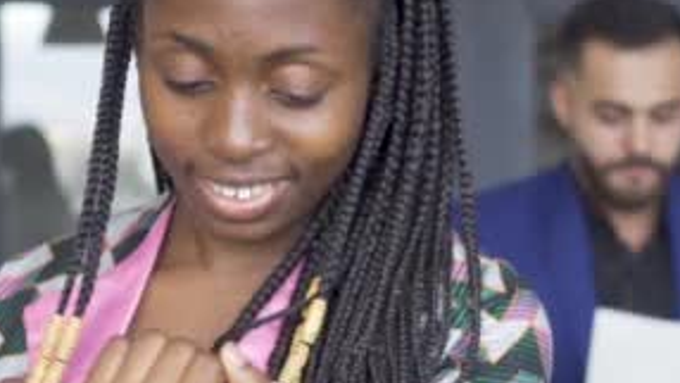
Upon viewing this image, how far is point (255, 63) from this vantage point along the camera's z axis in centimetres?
104

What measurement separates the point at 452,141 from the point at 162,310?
0.81 ft

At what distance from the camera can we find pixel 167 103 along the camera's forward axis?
1.08 meters

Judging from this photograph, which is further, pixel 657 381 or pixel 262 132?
pixel 657 381

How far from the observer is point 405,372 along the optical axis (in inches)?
43.7

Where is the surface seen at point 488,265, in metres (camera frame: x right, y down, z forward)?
(0.11, 0.05, 1.21)

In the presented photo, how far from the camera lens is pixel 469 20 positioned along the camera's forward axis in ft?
10.9

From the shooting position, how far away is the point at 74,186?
3.51 m

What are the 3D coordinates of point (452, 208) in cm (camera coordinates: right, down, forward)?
(8, 1, 123)

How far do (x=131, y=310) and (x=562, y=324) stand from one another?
4.59 feet

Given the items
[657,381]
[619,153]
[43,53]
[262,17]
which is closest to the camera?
[262,17]

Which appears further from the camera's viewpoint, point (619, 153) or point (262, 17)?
point (619, 153)

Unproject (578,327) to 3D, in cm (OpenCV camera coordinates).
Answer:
(36, 21, 253)

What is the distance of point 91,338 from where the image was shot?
4.03 feet

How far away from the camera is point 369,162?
116 cm

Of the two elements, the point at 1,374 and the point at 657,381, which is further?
the point at 657,381

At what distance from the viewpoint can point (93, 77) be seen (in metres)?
3.48

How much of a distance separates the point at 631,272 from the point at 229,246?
1596mm

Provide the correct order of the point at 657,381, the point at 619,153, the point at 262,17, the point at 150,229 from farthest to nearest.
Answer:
the point at 619,153
the point at 657,381
the point at 150,229
the point at 262,17

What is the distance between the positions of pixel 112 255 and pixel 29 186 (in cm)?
220

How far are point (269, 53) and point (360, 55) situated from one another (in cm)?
8

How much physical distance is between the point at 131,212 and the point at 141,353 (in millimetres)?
529

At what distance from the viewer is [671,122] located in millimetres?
2529
